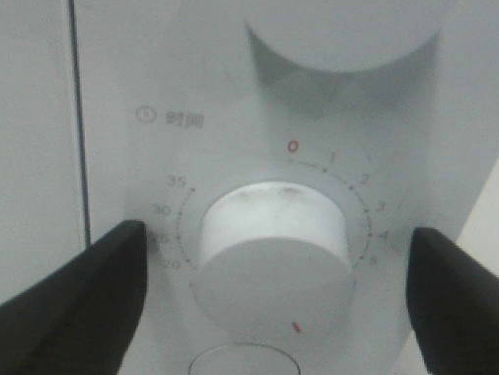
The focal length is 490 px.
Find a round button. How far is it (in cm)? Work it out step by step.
Position in the image: (247, 364)
Endpoints: (191, 364), (296, 364)
Size in pixels = 296 - 191 = 105 px
Physical size ≈ 3.1 cm
Depth = focal length × physical size / size in pixels = 490 × 3.1 / 105 = 14.5 cm
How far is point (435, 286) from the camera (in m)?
0.11
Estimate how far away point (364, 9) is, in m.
0.07
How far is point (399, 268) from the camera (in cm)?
12.9
